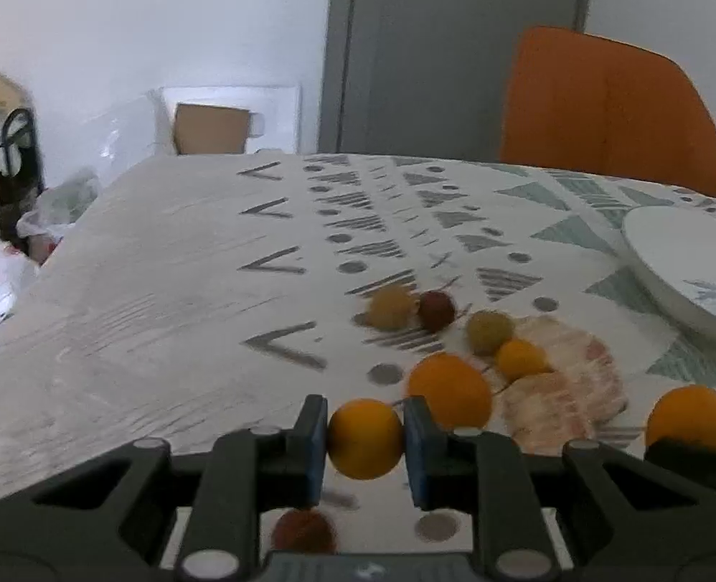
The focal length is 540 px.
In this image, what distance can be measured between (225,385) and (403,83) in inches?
63.98

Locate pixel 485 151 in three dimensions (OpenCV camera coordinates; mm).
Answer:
(463, -507, 1869)

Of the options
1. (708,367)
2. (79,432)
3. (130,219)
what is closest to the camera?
(79,432)

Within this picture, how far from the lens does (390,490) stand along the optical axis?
226 millimetres

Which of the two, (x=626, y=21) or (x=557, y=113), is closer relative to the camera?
(x=557, y=113)

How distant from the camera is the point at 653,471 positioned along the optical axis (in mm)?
82

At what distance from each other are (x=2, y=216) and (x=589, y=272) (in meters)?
1.698

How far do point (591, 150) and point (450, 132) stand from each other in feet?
3.349

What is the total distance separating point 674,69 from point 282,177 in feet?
2.681

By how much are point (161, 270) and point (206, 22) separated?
146.8 cm

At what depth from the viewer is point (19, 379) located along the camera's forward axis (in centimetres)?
24.9

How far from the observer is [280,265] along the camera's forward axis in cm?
36.5

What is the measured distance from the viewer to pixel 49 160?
5.421 ft

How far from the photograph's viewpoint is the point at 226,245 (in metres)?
0.384

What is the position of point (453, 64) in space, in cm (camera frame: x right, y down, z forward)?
(31.9, -76.6, 167.5)

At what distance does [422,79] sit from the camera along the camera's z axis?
1.693 metres

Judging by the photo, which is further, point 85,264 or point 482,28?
point 482,28

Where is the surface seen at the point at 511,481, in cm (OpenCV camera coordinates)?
(2.6, 3.2, 8.3)

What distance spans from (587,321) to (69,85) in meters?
1.789

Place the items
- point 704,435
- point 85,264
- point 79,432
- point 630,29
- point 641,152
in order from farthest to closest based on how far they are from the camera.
point 630,29 > point 641,152 > point 85,264 > point 79,432 > point 704,435

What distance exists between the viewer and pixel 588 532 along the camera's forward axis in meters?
0.074

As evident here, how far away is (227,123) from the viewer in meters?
1.644

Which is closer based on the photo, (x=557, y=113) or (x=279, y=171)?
(x=279, y=171)
